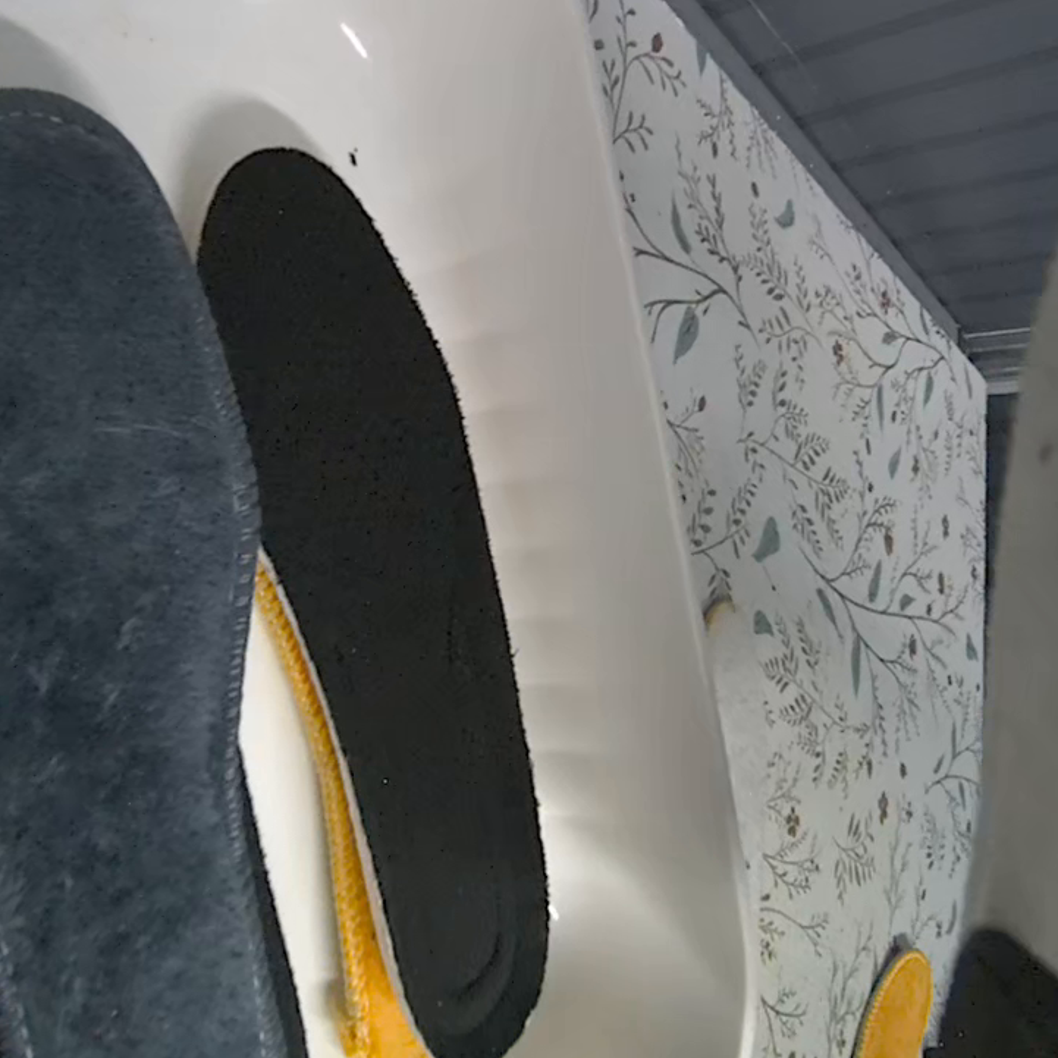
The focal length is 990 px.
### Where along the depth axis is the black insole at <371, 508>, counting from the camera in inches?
Along the camera's viewing axis, the black insole at <371, 508> is 10.3 inches out.

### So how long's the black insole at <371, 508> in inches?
The longest measurement of the black insole at <371, 508> is around 9.2 inches.

